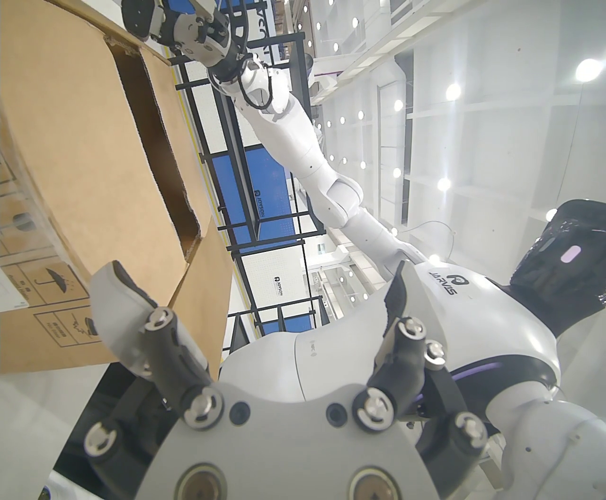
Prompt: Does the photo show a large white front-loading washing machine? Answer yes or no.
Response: no

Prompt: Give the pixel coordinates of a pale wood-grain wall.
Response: I can't find the pale wood-grain wall in this picture.

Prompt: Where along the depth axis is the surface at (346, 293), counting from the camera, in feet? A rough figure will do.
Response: 19 feet from the camera.

